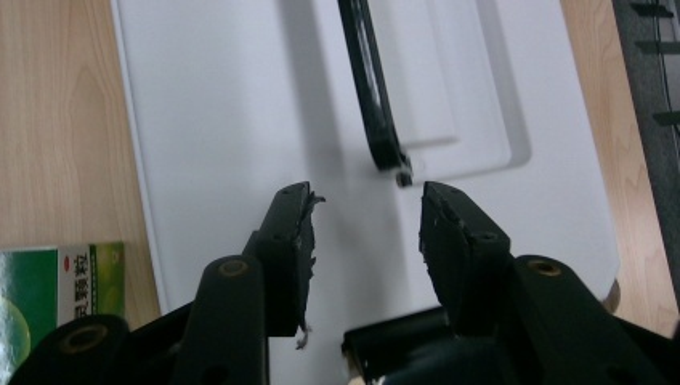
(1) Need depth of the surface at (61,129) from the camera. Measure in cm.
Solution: About 23.4 cm.
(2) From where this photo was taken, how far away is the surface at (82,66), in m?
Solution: Estimated at 0.241 m.
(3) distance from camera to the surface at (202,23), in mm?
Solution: 157 mm, roughly.
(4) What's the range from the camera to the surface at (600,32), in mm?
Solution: Depth: 336 mm.
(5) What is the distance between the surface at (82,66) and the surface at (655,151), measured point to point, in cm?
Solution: I'd say 150.7 cm.
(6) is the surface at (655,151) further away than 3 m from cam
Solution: No
